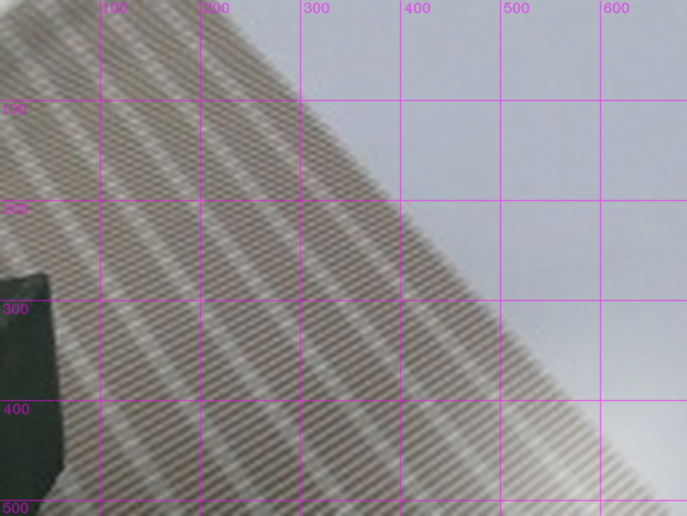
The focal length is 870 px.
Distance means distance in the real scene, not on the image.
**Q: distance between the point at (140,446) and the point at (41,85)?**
Roughly 3.7 inches.

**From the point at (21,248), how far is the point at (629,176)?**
They're about 5.6 inches apart.

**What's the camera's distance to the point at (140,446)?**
Somewhere near 6.1 inches.

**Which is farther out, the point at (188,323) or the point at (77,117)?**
My answer is the point at (77,117).

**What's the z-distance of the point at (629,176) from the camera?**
Estimated at 8.3 inches.

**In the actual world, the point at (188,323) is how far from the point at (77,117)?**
Looks like 2.4 inches.

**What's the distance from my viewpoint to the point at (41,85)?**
I'd say 8.0 inches.

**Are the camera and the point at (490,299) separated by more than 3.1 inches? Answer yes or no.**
yes

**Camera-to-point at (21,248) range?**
6.9 inches, roughly.

